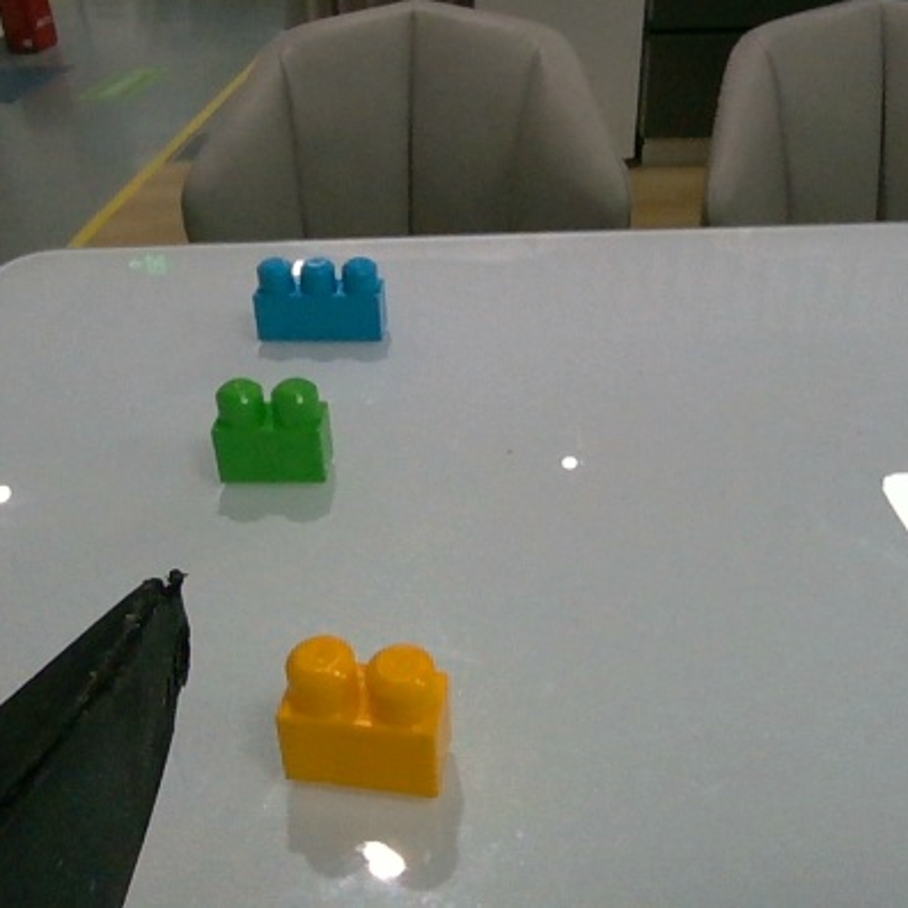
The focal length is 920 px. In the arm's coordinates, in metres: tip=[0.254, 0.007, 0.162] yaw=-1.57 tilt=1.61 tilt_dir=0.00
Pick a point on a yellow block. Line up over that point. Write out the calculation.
Yellow block: at (368, 725)
Where the gripper would land: below the picture
Error right in the picture ≈ -0.035 m
Error up in the picture ≈ 0.166 m
Picture right, in the arm's axes = (cos(yaw), sin(yaw)) = (cos(-1.57), sin(-1.57)) = (0.001, -1.000)
Picture up, in the arm's axes = (-sin(yaw), cos(yaw)) = (1.000, 0.001)
Move = error right * picture right + error up * picture up = -0.035 * (0.001, -1.000) + 0.166 * (1.000, 0.001) = (0.166, 0.035) m
Target = tip + move = (0.254, 0.007) + (0.166, 0.035) = (0.420, 0.042) m
Distance to move = sqrt(0.166^2 + 0.035^2) = 0.170 m
Lined up already (within 0.02 m)? 0.170 >= 0.02, so no
